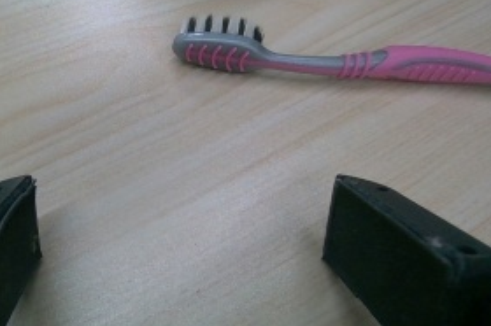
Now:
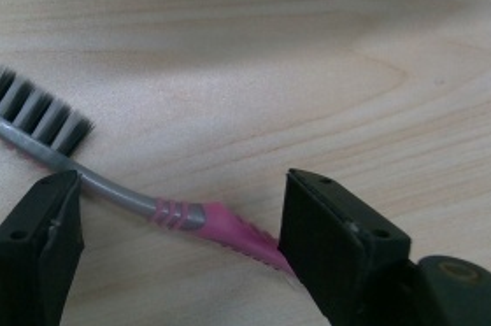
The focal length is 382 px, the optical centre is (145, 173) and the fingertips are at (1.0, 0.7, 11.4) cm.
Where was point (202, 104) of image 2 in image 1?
[324, 2]
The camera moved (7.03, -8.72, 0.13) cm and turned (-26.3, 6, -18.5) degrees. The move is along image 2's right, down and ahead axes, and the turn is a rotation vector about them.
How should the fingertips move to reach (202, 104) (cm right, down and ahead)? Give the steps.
Same point in image 1: (324, 2)
Lens distortion: small
With the camera's turn undone = (324, 2) rotated by (26.3, -6, 18.5) degrees = (419, -166)
Shift in y = -166 - 104 = -270 px
Pixels from centre = -166 - 173 = -339 px
Depth = (focal length × move down - pixels from centre × move ahead) / shift = (382 × (-8.72) - (-339) × 0.13) / (-270) = (-3331.04 - (-44.07)) / (-270) = -3286.97 / (-270) = 12.2 cm
Right of the camera = (x - centre x) × depth / focal length = (202 - 145) × 12.2 / 382 = 1.8 cm
Down from the camera = (y - centre y) × depth / focal length = (104 - 173) × 12.2 / 382 = -2.2 cm
Offset = (right, down, depth) - fingertips = (1.8, -2.2, 12.2) - (1.0, 0.7, 11.4) = (0.8, -2.9, 0.8) cm
If I closed now, would that point be between the fingertips? no
